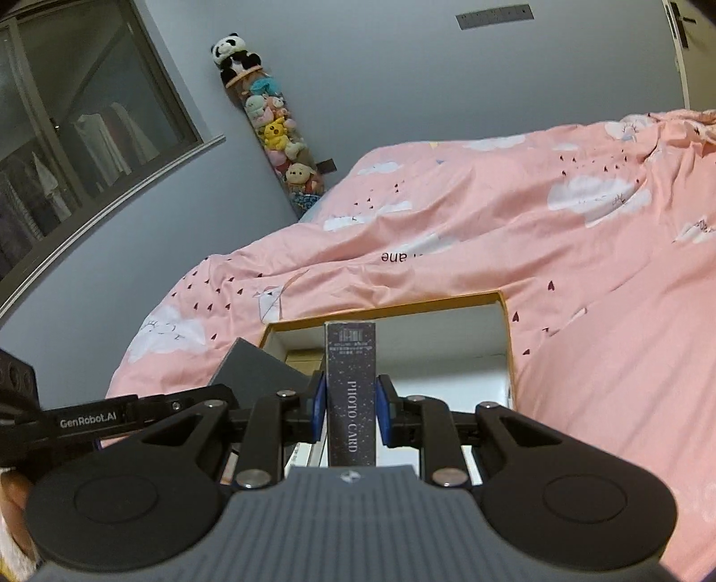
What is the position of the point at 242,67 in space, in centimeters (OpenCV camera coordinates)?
(-67.4, -144.1, 162.7)

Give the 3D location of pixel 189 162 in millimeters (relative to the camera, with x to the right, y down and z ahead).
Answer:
(-874, -742, 1545)

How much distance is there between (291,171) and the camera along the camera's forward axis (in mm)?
2058

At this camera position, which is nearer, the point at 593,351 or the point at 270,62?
the point at 593,351

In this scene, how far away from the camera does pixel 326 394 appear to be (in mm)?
131

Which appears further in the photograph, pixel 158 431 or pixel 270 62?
pixel 270 62

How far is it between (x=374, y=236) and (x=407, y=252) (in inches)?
3.27

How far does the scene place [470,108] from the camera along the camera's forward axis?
1590 mm

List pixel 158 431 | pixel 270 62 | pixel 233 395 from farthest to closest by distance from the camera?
1. pixel 270 62
2. pixel 233 395
3. pixel 158 431

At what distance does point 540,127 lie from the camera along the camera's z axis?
1500mm

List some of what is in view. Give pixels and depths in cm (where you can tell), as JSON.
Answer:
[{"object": "window", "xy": [80, 134]}, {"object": "grey box", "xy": [250, 366], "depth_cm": 22.9}]

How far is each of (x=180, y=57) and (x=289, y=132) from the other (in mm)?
895

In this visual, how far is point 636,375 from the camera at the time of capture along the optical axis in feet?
0.653

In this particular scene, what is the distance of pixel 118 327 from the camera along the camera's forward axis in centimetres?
118.9

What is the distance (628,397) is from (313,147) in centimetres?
225.2

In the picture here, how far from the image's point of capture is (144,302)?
1.314 meters

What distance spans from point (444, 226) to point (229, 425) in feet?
1.881

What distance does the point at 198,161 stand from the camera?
62.96 inches
